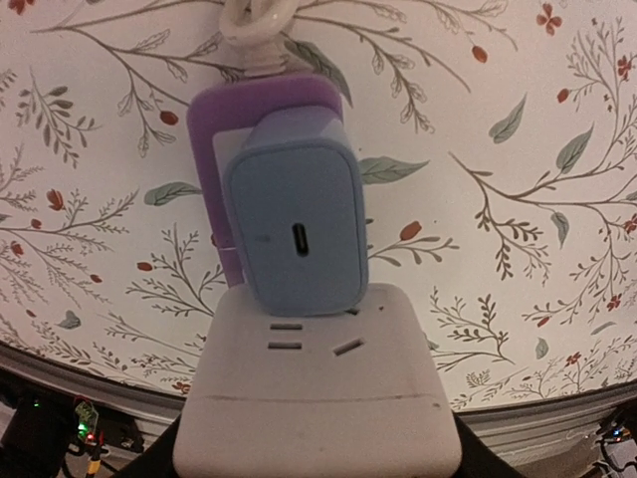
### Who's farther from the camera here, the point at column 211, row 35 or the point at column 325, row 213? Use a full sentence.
When the point at column 211, row 35 and the point at column 325, row 213 are compared by camera distance, the farther is the point at column 211, row 35.

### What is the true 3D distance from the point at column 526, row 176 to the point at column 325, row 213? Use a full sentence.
The estimated distance from the point at column 325, row 213 to the point at column 526, row 176 is 5.0 inches.

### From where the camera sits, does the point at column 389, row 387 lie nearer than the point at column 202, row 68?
yes

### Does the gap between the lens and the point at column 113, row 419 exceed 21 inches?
no

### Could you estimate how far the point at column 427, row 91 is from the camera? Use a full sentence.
From the look of it, the point at column 427, row 91 is 4.8 inches from the camera.

